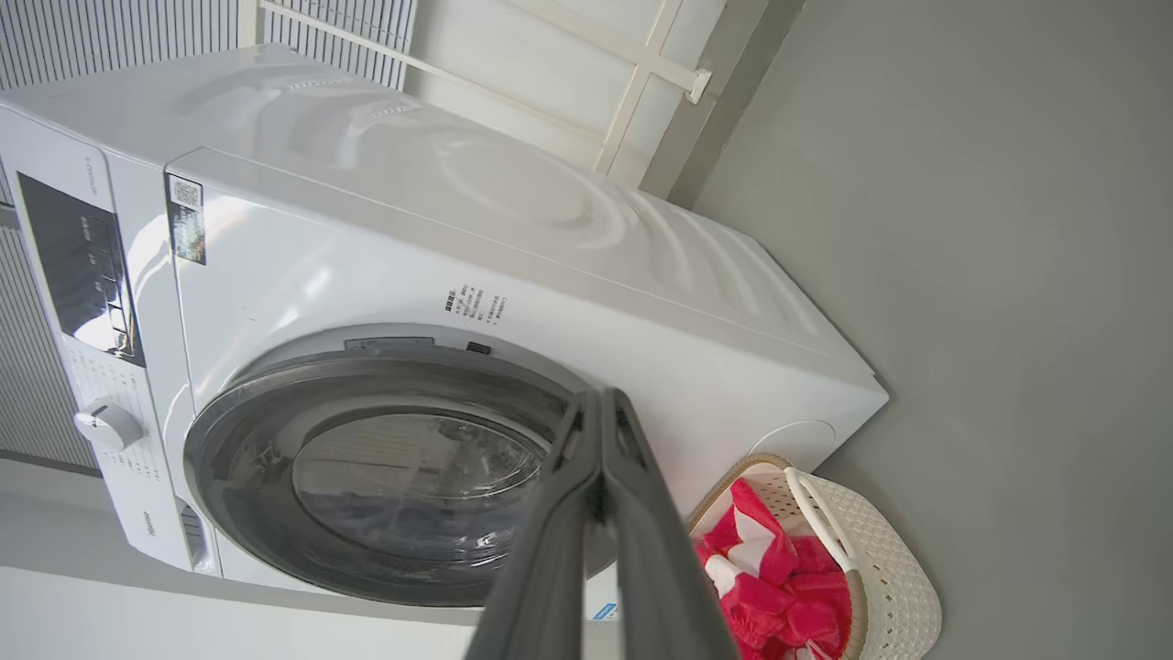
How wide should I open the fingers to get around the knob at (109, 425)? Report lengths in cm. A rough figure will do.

5 centimetres

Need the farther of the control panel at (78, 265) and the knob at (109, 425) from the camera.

The knob

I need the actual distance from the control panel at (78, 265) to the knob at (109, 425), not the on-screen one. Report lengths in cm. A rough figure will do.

16 centimetres

